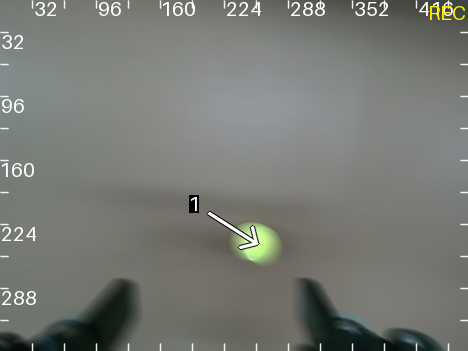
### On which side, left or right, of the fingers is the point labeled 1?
right

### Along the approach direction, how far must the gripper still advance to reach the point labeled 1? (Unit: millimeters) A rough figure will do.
303

